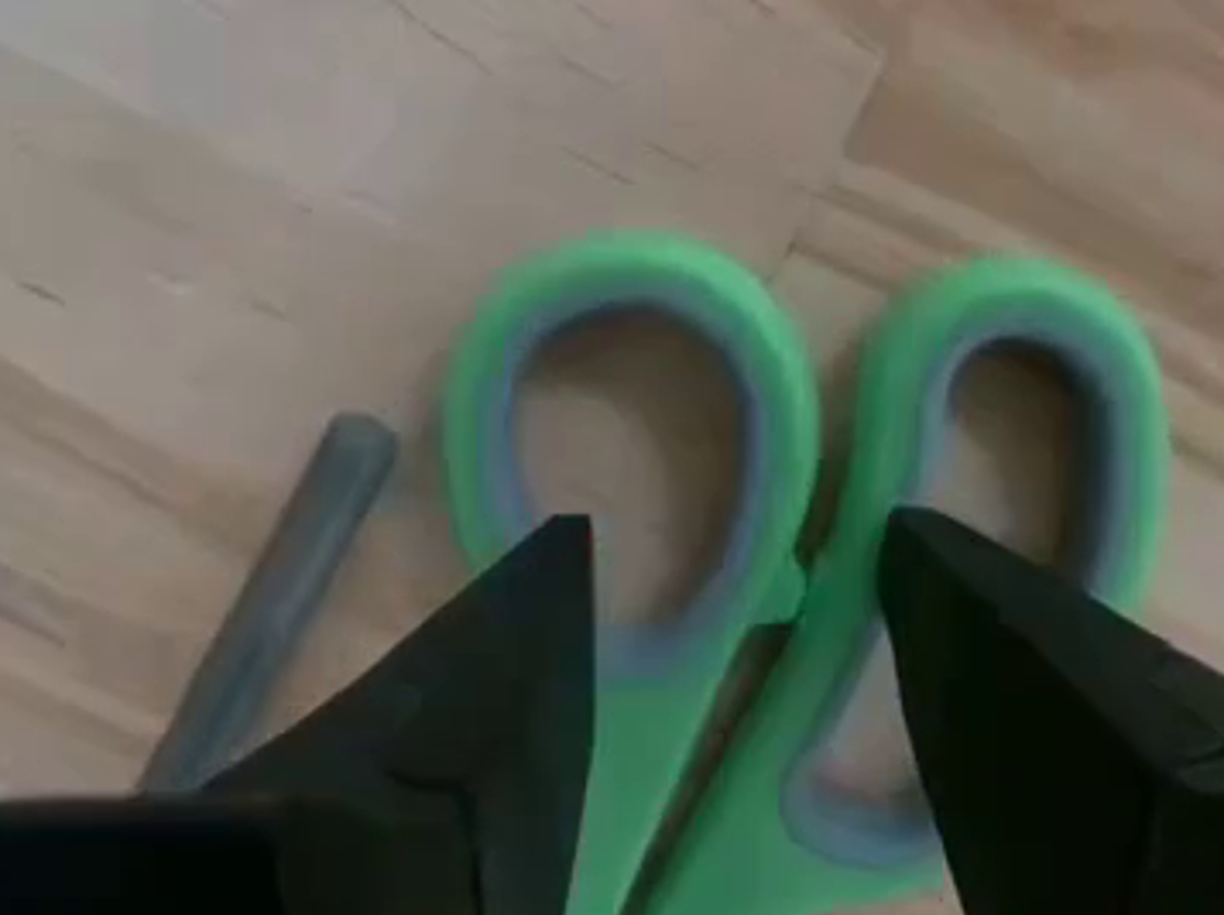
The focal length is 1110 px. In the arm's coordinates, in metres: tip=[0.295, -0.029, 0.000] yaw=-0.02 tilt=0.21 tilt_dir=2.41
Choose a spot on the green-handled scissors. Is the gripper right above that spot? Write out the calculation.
Green-handled scissors: pixel (804, 553)
Where the gripper would land: (744, 525)
Offset right in the image: about 0.006 m
Offset up in the image: about -0.005 m
Image right, in the arm's axes = (cos(yaw), sin(yaw)) = (cos(-0.02), sin(-0.02)) = (1.000, -0.020)
Image up, in the arm's axes = (-sin(yaw), cos(yaw)) = (0.020, 1.000)
Move = offset right * image right + offset up * image up = 0.006 * (1.000, -0.020) + (-0.005) * (0.020, 1.000) = (0.006, -0.005) m
New position = tip + move = (0.295, -0.029) + (0.006, -0.005) = (0.301, -0.034) m
Length of the move = sqrt(0.006^2 + (-0.005)^2) = 0.008 m
Lined up (within 0.02 m)? 0.008 < 0.02, so yes
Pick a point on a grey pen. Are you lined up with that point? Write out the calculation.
Grey pen: pixel (262, 598)
Where the gripper would land: (744, 525)
Offset right in the image: about -0.055 m
Offset up in the image: about -0.012 m
Image right, in the arm's axes = (cos(yaw), sin(yaw)) = (cos(-0.02), sin(-0.02)) = (1.000, -0.020)
Image up, in the arm's axes = (-sin(yaw), cos(yaw)) = (0.020, 1.000)
Move = offset right * image right + offset up * image up = -0.055 * (1.000, -0.020) + (-0.012) * (0.020, 1.000) = (-0.055, -0.011) m
New position = tip + move = (0.295, -0.029) + (-0.055, -0.011) = (0.240, -0.040) m
Length of the move = sqrt((-0.055)^2 + (-0.011)^2) = 0.056 m
Lined up (within 0.02 m)? 0.056 >= 0.02, so no
